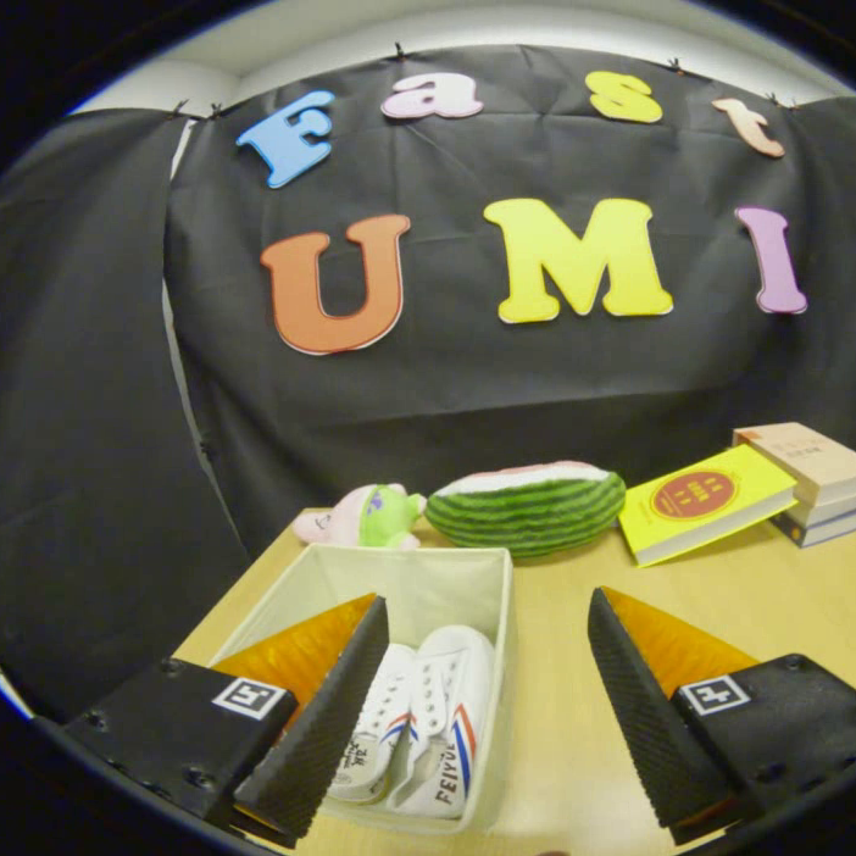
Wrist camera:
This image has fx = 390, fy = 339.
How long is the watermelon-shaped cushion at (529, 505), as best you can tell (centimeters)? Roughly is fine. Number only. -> 28
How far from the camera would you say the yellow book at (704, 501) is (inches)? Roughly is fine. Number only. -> 21
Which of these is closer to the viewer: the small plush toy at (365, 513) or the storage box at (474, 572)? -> storage box
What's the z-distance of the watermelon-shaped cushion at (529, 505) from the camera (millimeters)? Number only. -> 515
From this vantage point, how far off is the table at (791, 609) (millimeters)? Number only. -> 344
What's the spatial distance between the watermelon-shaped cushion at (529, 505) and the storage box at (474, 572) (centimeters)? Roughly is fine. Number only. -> 20
